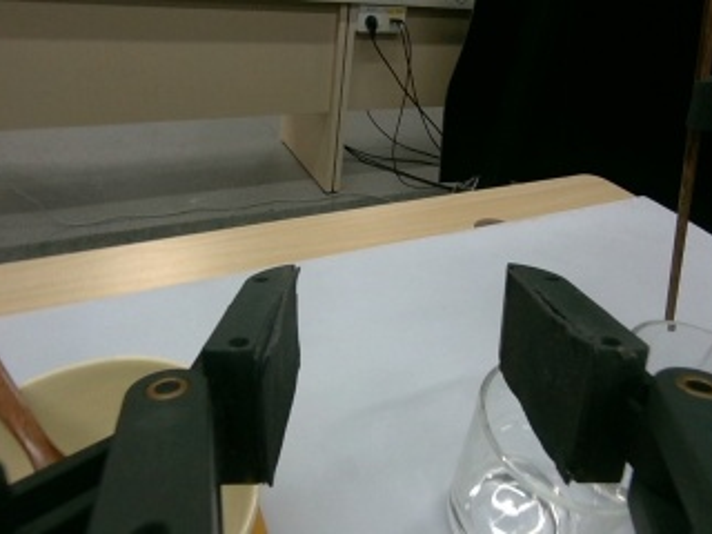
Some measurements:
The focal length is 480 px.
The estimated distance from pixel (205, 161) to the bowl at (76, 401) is 1994 mm.
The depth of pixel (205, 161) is 2070 mm.
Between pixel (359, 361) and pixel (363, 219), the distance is 220 mm.
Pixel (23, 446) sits 188 mm from the camera.
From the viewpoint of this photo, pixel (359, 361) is 323 mm away.
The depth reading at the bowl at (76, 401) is 214 mm.
